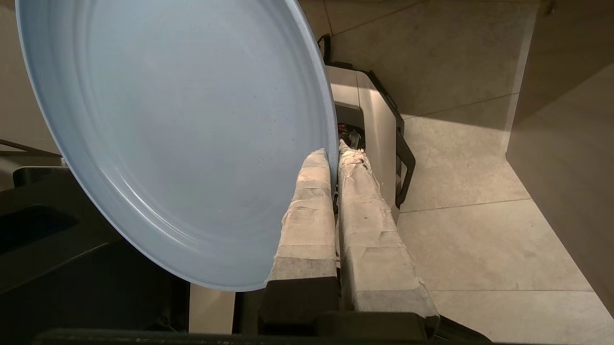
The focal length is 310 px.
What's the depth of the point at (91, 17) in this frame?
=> It's roughly 173 mm from the lens.
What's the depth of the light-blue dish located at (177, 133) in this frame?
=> It's roughly 194 mm from the lens.
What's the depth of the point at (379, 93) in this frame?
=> It's roughly 819 mm from the lens.
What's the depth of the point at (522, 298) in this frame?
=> It's roughly 1097 mm from the lens.
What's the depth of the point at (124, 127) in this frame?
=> It's roughly 205 mm from the lens.
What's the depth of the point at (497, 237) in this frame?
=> It's roughly 1059 mm from the lens.
